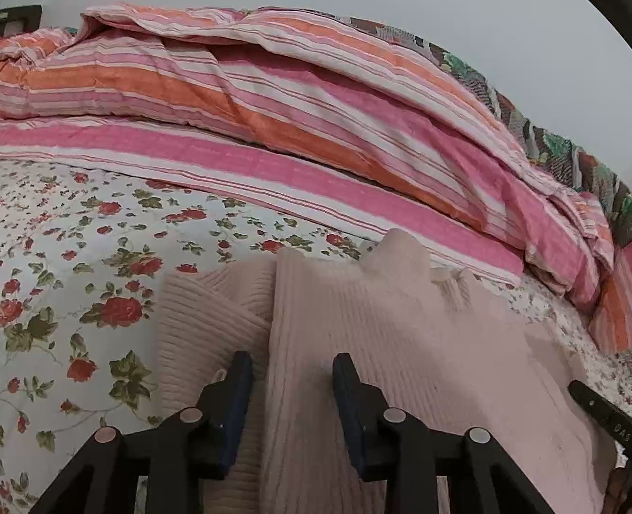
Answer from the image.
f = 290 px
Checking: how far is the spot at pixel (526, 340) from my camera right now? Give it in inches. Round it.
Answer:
About 9 inches
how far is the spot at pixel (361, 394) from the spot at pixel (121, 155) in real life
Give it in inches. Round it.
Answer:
About 12 inches
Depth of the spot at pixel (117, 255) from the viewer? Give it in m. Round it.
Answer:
About 0.15 metres
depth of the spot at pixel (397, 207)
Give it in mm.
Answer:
About 341 millimetres
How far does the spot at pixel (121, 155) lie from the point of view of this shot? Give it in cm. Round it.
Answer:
About 25 centimetres
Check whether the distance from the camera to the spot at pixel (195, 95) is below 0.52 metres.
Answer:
Yes
